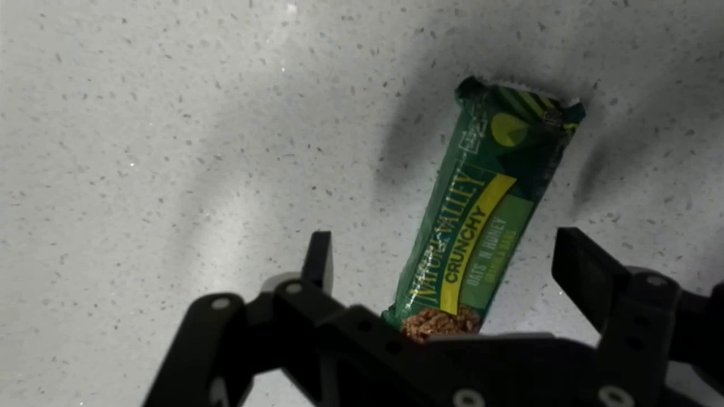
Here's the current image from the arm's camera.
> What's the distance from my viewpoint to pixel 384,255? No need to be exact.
20cm
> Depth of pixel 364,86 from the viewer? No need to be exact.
17cm
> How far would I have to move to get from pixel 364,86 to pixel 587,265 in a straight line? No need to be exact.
11cm
